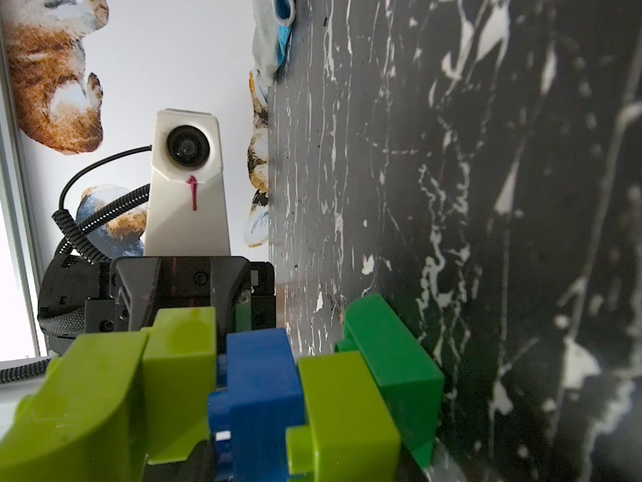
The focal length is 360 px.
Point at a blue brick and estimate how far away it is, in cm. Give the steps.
Pixel: (259, 403)
Edges: (209, 421), (305, 410)
Size in pixels = √((305 − 209)² + (421 − 410)²) = 97 px
Real size ≈ 2.2 cm
Distance = focal length × real size ÷ size in pixels = 360 × 2.2 ÷ 97 = 8.2 cm
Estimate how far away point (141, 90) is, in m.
0.597
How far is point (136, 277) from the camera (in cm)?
16.5
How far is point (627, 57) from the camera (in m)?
0.047
